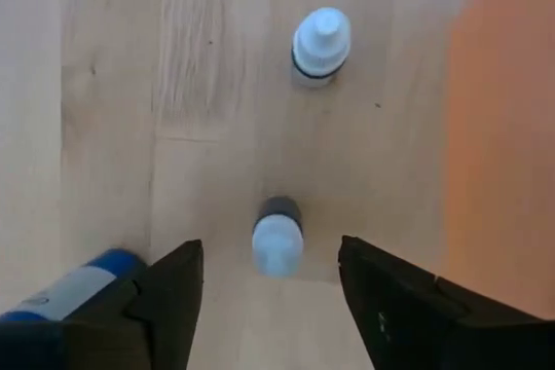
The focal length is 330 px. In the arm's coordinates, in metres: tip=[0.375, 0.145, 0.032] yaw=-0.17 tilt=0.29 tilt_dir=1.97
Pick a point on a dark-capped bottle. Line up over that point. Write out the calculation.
Dark-capped bottle: pixel (278, 236)
Spot straight below the gripper: (268, 246)
Error right in the picture ≈ 0.002 m
Error up in the picture ≈ 0.003 m
Picture right, in the arm's axes = (cos(yaw), sin(yaw)) = (cos(-0.17), sin(-0.17)) = (0.986, -0.169)
Picture up, in the arm's axes = (-sin(yaw), cos(yaw)) = (0.169, 0.986)
Move = error right × picture right + error up × picture up = 0.002 × (0.986, -0.169) + 0.003 × (0.169, 0.986) = (0.002, 0.003) m
Goal = tip + move = (0.375, 0.145) + (0.002, 0.003) = (0.377, 0.148) m
Distance to move = √(0.002² + 0.003²) = 0.004 m
Lined up already (within 0.02 m)? 0.004 < 0.02, so yes
